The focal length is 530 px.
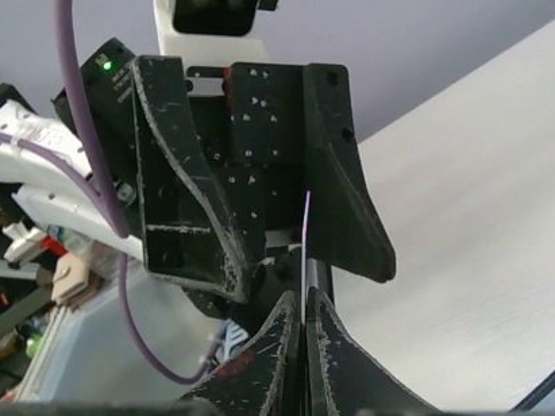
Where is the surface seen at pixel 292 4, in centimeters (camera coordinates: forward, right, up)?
(67.0, 2.0, 25.3)

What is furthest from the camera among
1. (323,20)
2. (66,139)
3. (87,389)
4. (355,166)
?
(87,389)

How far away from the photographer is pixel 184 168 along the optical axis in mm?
214

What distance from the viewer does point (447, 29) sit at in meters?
0.68

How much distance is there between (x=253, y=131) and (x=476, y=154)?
34.6 centimetres

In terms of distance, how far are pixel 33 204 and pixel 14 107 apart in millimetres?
94

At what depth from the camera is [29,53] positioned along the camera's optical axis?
2.340 feet

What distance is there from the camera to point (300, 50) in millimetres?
703

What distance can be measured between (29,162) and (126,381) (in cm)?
34.2

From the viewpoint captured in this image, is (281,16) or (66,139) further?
(281,16)

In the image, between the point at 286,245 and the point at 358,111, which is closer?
the point at 286,245

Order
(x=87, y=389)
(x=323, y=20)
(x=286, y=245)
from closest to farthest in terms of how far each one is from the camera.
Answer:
(x=286, y=245), (x=323, y=20), (x=87, y=389)

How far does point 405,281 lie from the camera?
18.78 inches

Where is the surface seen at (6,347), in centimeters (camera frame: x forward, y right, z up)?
(347.2, -173.1, -89.7)

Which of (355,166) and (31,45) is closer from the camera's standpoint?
(355,166)

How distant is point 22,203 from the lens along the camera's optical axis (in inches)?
21.48

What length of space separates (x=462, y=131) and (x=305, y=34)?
0.808 ft

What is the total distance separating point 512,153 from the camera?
19.62 inches

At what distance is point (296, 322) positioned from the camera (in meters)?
0.12

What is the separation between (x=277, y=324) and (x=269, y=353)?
0.053 ft

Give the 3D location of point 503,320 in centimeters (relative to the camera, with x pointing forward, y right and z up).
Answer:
(38.0, 16.9, -8.4)

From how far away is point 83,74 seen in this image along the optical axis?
1.001 ft

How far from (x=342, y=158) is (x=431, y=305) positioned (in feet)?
0.79
